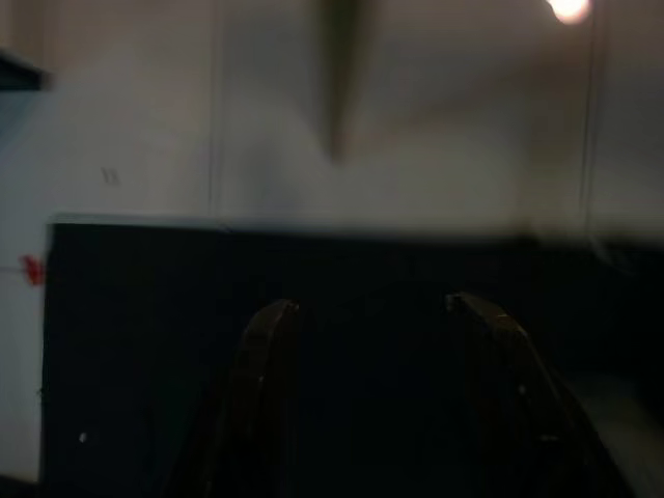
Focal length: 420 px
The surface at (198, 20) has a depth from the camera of 82 centimetres.
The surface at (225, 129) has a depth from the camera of 80 centimetres.
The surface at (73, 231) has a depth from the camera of 84 centimetres.
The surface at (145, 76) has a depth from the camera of 83 centimetres.
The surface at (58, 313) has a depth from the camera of 84 centimetres.
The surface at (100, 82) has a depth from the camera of 85 centimetres.
